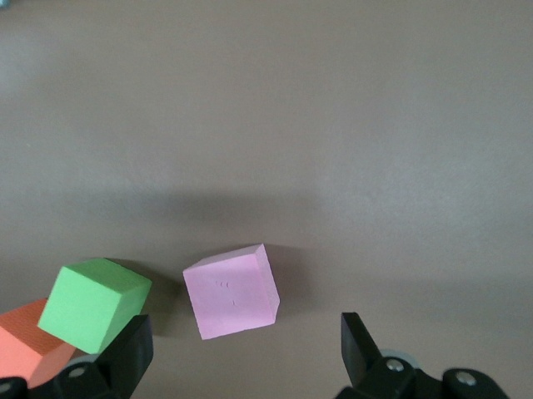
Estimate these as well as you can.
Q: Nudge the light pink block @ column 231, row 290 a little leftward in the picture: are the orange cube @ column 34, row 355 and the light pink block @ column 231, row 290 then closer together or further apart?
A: closer together
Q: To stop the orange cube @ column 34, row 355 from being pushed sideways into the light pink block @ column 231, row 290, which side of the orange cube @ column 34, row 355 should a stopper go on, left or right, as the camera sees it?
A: right
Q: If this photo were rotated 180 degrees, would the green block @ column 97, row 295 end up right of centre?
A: yes
